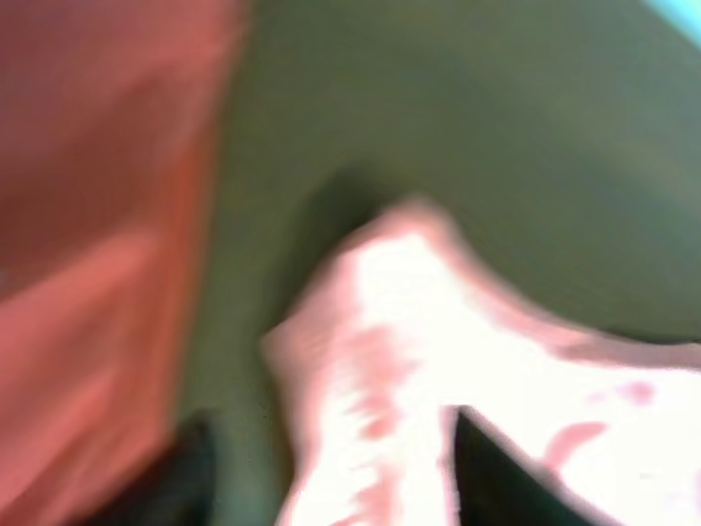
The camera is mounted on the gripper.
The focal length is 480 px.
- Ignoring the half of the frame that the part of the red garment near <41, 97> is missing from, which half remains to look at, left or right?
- left
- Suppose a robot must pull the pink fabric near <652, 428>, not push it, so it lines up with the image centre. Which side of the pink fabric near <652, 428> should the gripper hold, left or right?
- left
